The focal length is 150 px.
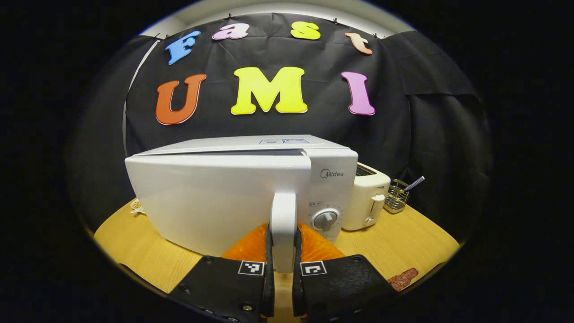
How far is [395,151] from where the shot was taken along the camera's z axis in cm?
68.5

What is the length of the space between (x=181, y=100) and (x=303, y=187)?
762 millimetres

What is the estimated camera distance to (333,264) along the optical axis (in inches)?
2.50

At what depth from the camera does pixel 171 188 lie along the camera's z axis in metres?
0.141

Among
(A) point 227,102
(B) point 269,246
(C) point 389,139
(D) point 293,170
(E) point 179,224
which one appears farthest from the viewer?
(C) point 389,139

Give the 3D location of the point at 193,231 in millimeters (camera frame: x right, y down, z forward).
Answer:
(-149, 123, 171)

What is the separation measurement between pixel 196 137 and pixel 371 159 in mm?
902

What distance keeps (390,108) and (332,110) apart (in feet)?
1.332

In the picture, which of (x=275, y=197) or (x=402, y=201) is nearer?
(x=275, y=197)

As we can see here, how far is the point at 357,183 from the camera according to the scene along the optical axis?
27.4 cm

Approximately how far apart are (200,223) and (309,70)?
0.813m

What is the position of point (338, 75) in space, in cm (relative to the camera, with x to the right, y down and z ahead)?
(27.9, -54.2, 59.2)

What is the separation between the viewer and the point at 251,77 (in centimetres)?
56.3

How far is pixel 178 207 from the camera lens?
15.3 cm

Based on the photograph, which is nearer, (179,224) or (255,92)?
(179,224)

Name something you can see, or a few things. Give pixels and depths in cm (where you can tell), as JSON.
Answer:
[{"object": "microwave", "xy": [242, 193], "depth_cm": 13.8}, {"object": "food", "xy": [402, 279]}]

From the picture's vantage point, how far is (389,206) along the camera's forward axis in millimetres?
367

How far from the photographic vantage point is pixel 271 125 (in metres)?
0.623
